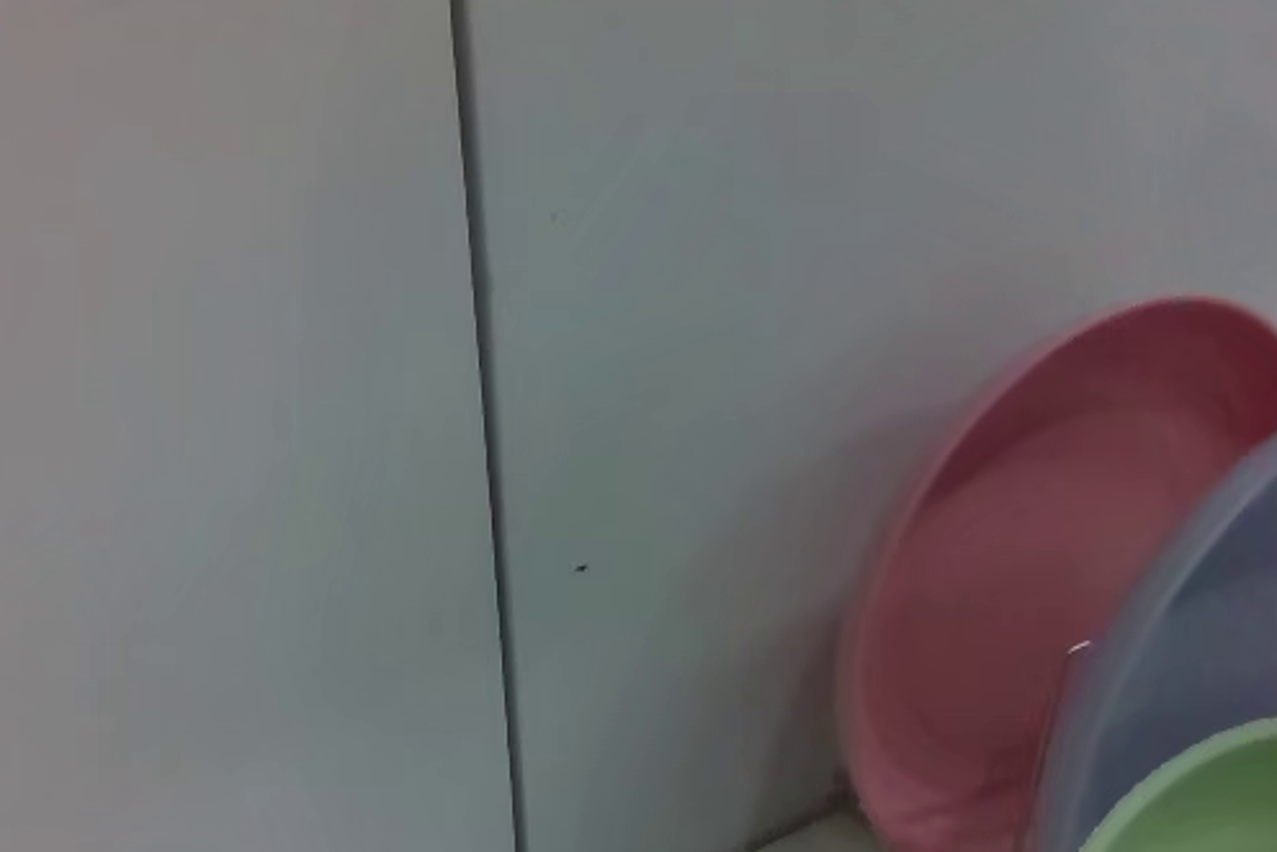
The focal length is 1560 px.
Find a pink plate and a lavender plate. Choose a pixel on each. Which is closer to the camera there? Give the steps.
Pink plate: pixel (1049, 593), depth ≈ 50.2 cm
Lavender plate: pixel (1239, 603), depth ≈ 43.1 cm
Comparison: 43.1 < 50.2
Closer to the camera: lavender plate
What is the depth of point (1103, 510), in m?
0.499
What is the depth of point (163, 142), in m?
0.326
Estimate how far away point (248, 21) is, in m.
0.325
